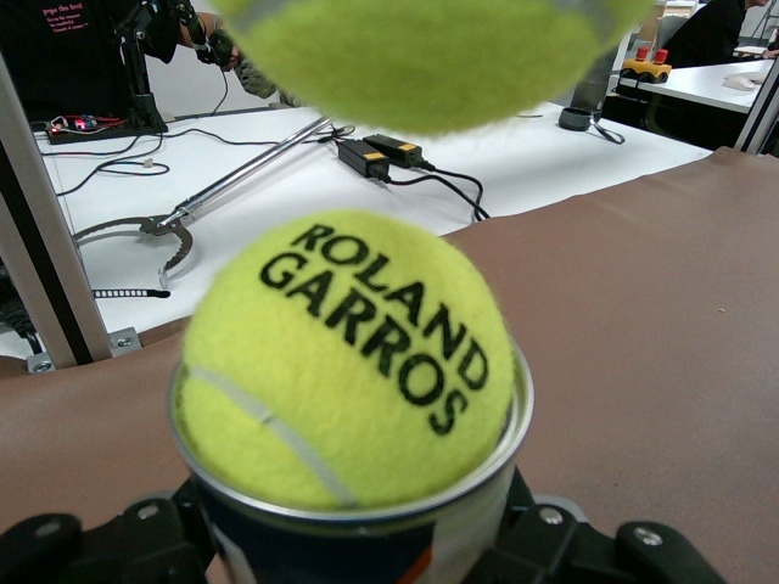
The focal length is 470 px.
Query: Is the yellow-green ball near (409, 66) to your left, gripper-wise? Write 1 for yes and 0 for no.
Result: 0
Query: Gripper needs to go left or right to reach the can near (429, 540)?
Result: right
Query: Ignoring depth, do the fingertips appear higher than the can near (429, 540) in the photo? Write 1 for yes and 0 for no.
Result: 1
